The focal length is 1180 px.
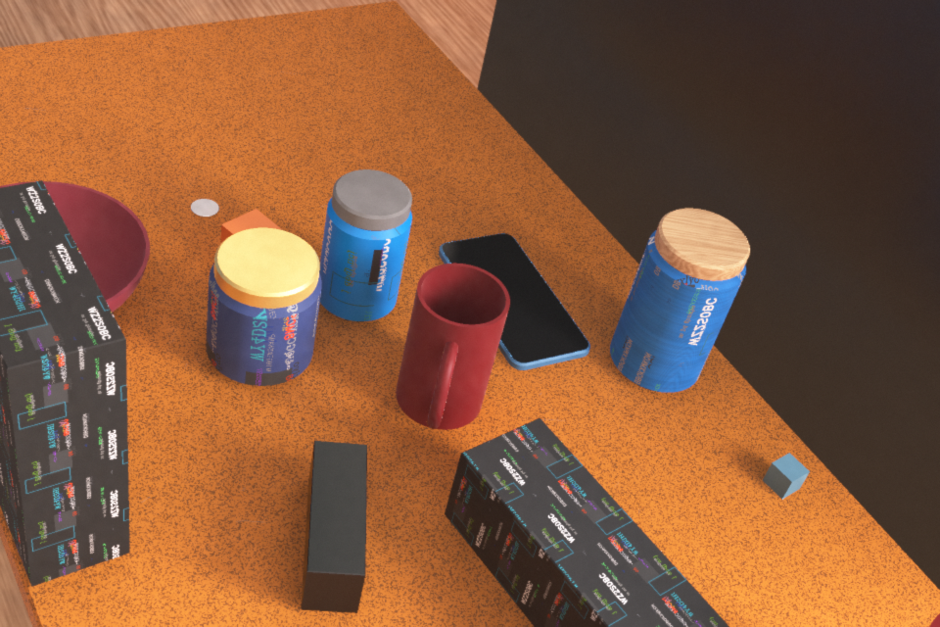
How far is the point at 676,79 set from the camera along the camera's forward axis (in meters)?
1.210

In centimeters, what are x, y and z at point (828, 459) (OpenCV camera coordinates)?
(34.8, 14.2, 115.0)

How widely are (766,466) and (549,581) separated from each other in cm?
26.0

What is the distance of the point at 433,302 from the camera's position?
88.6cm

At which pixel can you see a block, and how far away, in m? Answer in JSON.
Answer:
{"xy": [785, 475], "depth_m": 0.896}

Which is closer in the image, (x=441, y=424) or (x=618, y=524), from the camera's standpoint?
(x=618, y=524)

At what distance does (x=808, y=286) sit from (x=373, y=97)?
0.469 meters

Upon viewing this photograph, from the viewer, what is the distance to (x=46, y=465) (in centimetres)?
67.0

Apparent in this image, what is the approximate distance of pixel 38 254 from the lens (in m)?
0.670

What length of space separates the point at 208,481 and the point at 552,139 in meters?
0.739

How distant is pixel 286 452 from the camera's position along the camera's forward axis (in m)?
0.852

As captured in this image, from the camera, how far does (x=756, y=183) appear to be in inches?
45.15

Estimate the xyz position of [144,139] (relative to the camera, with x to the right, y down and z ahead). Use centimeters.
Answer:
(-29.9, -15.9, 108.6)

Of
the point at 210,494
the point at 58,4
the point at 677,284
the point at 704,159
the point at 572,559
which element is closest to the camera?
the point at 572,559

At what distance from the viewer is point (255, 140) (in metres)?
1.116

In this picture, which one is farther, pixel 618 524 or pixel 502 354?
pixel 502 354

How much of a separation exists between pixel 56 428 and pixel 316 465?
0.627 ft

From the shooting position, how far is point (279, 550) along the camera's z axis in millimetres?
790
